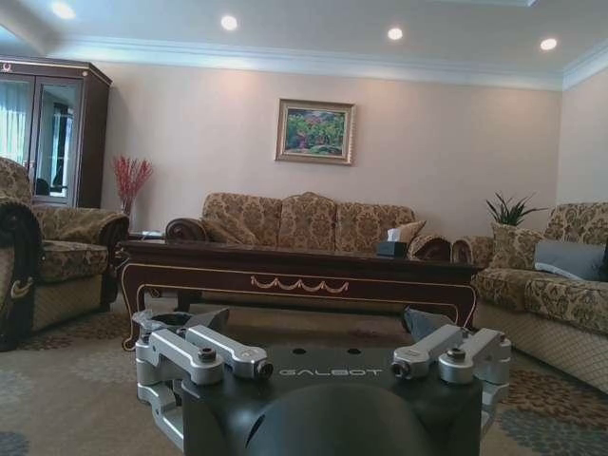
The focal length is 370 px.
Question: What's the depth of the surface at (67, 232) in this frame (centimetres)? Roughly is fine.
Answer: about 230 cm

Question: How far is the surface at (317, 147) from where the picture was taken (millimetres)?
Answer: about 3874 mm

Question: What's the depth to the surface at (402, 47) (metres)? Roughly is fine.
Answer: about 3.67 m

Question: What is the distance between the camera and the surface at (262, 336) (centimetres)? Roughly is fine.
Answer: about 213 cm

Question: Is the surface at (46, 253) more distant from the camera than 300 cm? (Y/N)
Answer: N

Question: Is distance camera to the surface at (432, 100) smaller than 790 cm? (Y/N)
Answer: Y

